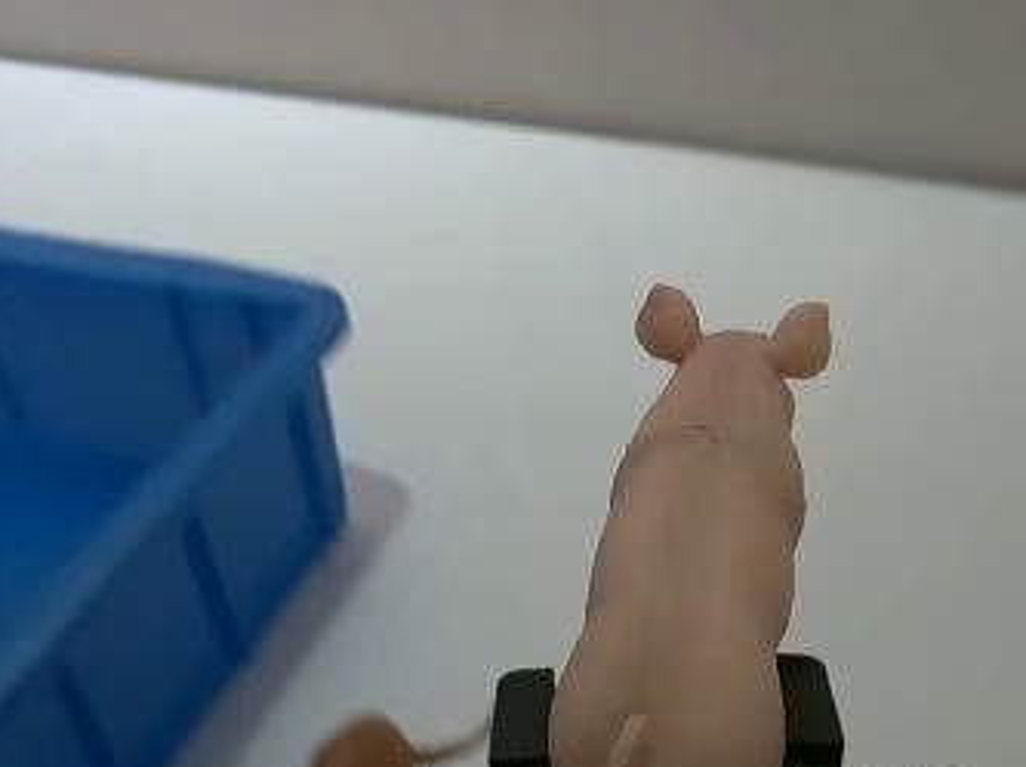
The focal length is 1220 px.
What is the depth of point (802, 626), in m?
0.318
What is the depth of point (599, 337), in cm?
42.4
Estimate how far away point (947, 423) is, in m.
0.382
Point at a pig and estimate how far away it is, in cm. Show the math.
Position in the image: (670, 694)
Endpoints: (590, 587), (788, 620)
Span in the image = √((788 − 590)² + (620 − 587)²) = 201 px
True span ≈ 2.7 cm
Depth = focal length × true span ÷ span in the image = 1220 × 2.7 ÷ 201 = 16.4 cm
